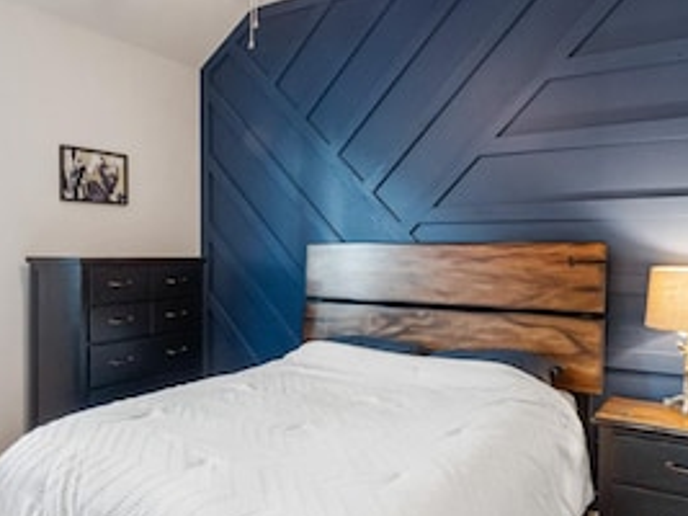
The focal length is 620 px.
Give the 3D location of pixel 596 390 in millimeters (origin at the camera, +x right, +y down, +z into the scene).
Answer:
(1207, 641, 3096)

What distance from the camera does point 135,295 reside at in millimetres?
3787

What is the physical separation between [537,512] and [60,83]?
11.5 feet

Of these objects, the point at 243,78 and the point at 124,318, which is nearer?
the point at 124,318

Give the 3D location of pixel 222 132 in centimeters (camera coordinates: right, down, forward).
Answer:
(-93, -94, 463)

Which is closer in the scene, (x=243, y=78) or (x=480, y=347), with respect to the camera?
(x=480, y=347)

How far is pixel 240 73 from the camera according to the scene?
451 cm

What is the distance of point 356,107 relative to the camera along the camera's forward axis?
13.0 feet

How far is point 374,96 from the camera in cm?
389

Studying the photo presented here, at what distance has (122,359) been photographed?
3.70 metres

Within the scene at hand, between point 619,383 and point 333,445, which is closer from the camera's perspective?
point 333,445

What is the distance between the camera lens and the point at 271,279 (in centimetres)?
439

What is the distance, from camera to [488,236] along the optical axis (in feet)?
11.7

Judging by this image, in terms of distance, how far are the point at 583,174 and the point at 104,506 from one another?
8.90 ft

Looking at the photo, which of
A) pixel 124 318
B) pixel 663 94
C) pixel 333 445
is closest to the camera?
pixel 333 445

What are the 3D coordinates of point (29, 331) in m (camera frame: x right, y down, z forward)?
(-1.90, 0.44, 3.64)

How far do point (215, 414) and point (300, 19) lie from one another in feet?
9.56

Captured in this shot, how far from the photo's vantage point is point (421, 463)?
1862mm

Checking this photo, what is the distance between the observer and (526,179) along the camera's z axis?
3.45 m

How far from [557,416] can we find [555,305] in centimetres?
71

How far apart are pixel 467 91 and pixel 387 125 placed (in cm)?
52

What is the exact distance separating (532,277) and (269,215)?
1.92 m

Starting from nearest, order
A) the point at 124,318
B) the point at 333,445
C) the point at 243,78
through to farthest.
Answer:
the point at 333,445
the point at 124,318
the point at 243,78
